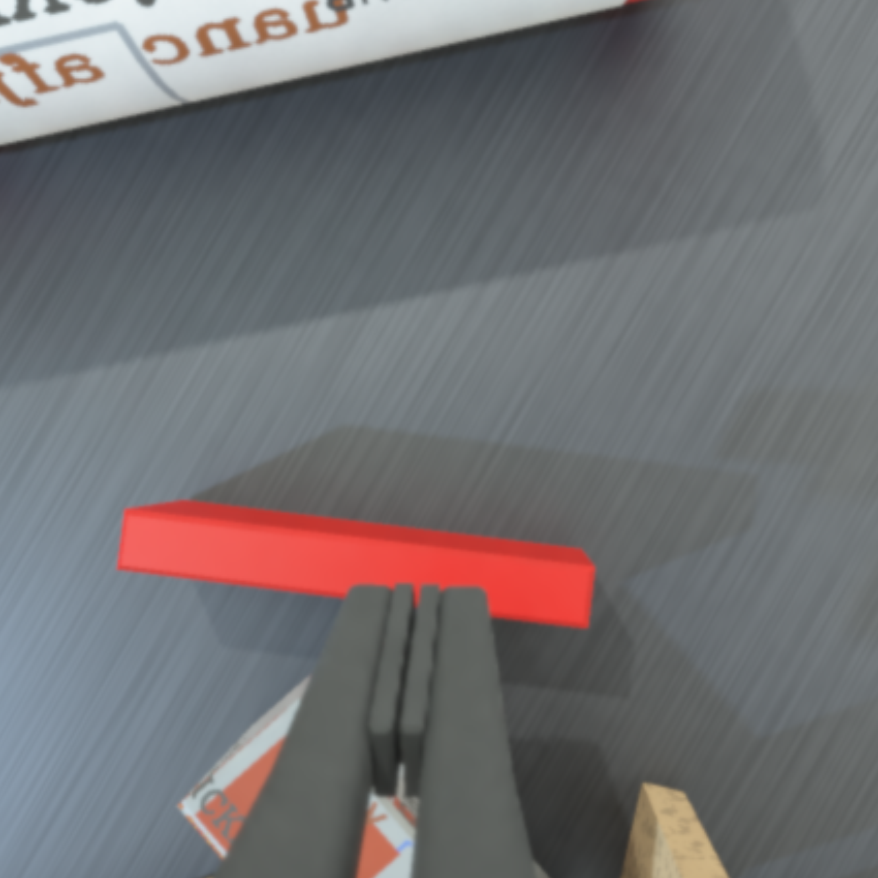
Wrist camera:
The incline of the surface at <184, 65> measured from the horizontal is 85 degrees.
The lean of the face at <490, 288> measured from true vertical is 90 degrees.
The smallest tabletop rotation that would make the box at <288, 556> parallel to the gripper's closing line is 6 degrees.
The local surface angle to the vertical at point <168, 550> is 90 degrees.
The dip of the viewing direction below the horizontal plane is 86 degrees.
